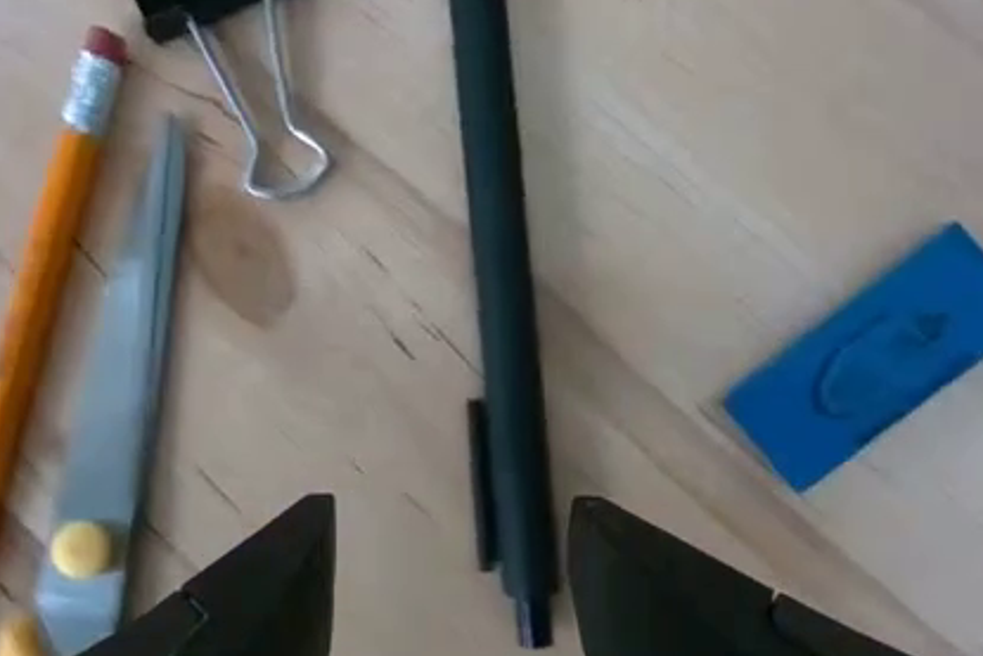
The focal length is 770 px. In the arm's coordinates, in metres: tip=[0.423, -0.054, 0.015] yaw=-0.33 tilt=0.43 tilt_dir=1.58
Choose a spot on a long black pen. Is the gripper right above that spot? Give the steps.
Long black pen: pixel (512, 465)
Spot straight below the gripper: (477, 521)
Offset right in the image ~ 0.006 m
Offset up in the image ~ 0.010 m
Image right, in the arm's axes = (cos(yaw), sin(yaw)) = (cos(-0.33), sin(-0.33)) = (0.946, -0.324)
Image up, in the arm's axes = (-sin(yaw), cos(yaw)) = (0.324, 0.946)
Move = offset right * image right + offset up * image up = 0.006 * (0.946, -0.324) + 0.010 * (0.324, 0.946) = (0.009, 0.008) m
Goal = tip + move = (0.423, -0.054) + (0.009, 0.008) = (0.432, -0.046) m
Distance to move = sqrt(0.009**2 + 0.008**2) = 0.012 m
Lined up (within 0.02 m)? 0.012 < 0.02, so yes
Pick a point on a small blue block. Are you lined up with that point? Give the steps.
Small blue block: pixel (943, 311)
Spot straight below the gripper: (477, 521)
Offset right in the image ~ 0.074 m
Offset up in the image ~ 0.034 m
Image right, in the arm's axes = (cos(yaw), sin(yaw)) = (cos(-0.33), sin(-0.33)) = (0.946, -0.324)
Image up, in the arm's axes = (-sin(yaw), cos(yaw)) = (0.324, 0.946)
Move = offset right * image right + offset up * image up = 0.074 * (0.946, -0.324) + 0.034 * (0.324, 0.946) = (0.081, 0.008) m
Goal = tip + move = (0.423, -0.054) + (0.081, 0.008) = (0.504, -0.046) m
Distance to move = sqrt(0.081**2 + 0.008**2) = 0.081 m
Lined up (within 0.02 m)? 0.081 >= 0.02, so no
